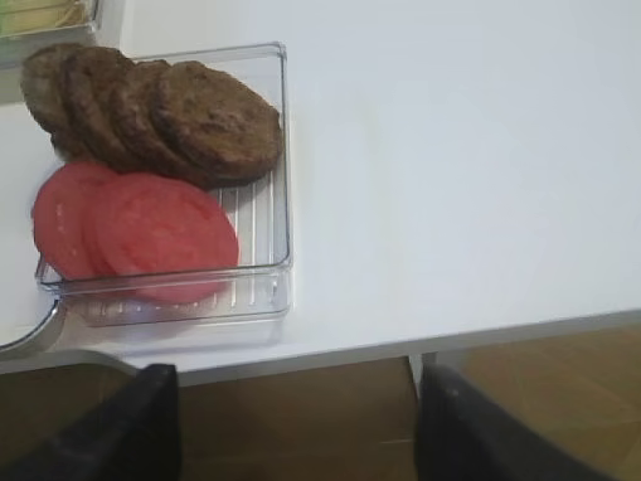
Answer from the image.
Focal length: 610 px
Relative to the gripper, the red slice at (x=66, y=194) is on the left.
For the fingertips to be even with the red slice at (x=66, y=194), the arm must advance twenty-three centimetres.
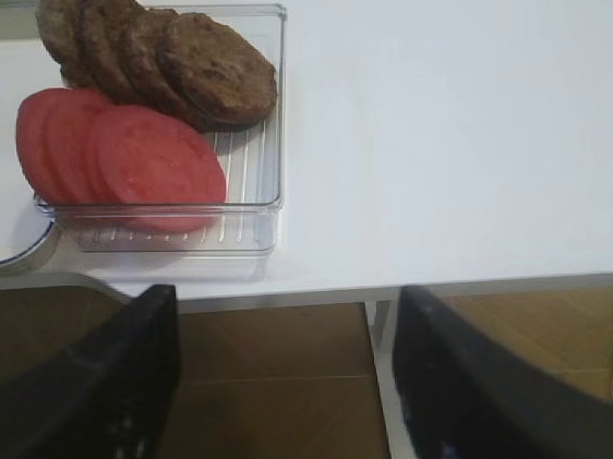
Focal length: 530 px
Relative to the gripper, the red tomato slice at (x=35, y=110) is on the left.
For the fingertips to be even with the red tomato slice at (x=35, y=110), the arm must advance nineteen centimetres.
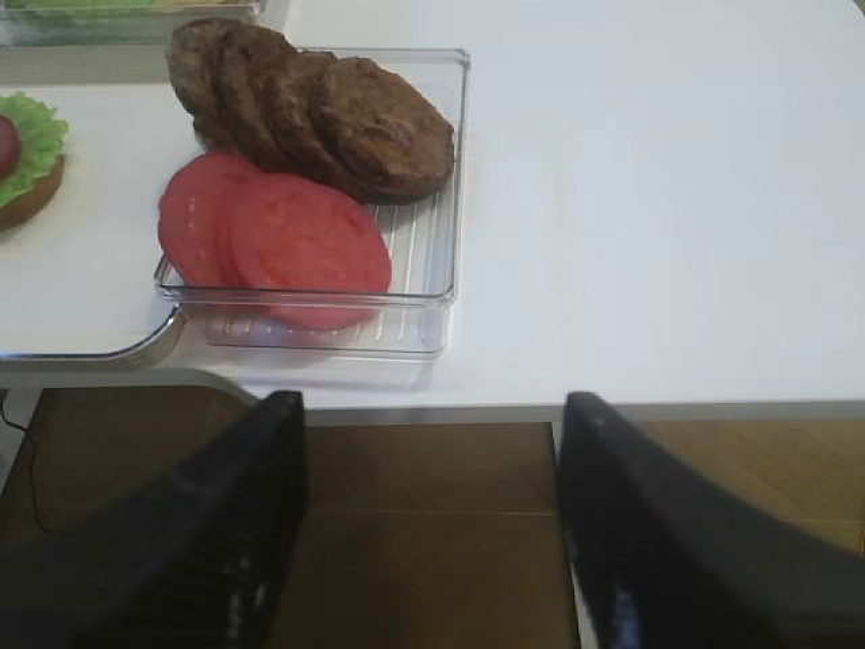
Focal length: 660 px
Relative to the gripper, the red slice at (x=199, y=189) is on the left.
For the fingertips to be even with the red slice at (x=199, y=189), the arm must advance twenty centimetres.
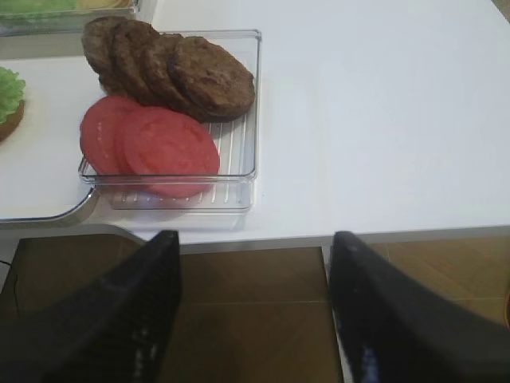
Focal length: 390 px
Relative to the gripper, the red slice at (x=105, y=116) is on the left.
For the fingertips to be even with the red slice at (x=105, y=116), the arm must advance twenty centimetres.
